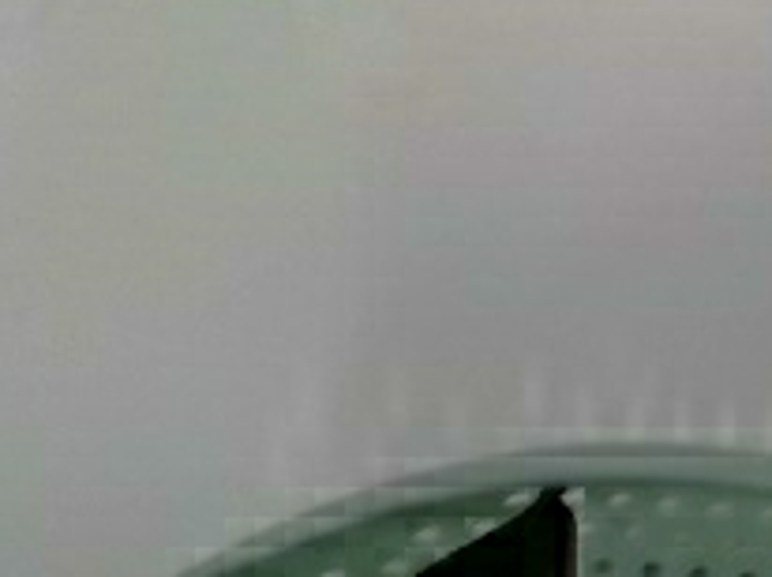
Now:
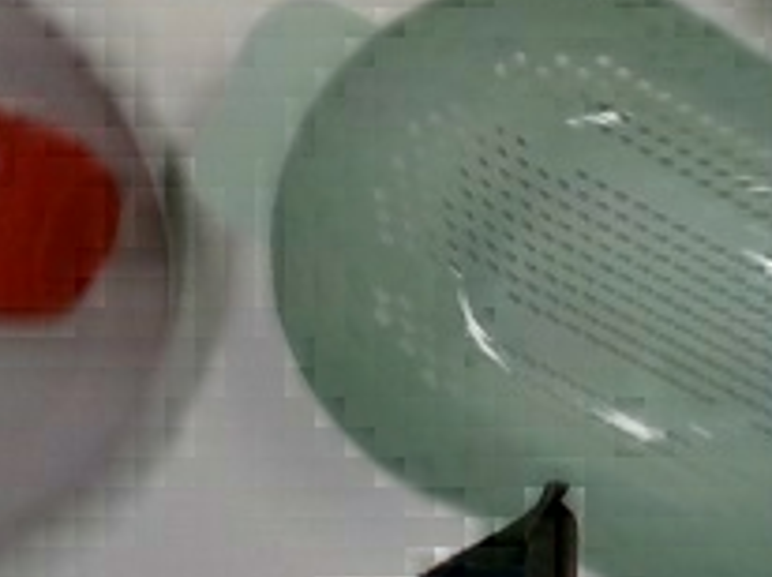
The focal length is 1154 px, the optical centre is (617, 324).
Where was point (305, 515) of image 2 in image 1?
out of view
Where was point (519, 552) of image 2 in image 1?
on the gripper
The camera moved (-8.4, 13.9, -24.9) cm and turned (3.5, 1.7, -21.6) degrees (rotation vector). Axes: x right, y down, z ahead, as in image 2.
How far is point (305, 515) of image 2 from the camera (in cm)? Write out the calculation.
In image 1: out of view, so can't triangulate
Estimated depth ≈ 43.1 cm
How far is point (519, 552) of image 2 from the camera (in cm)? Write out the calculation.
In image 1: it moves with the camera, so can't triangulate
Estimated depth ≈ 13.5 cm
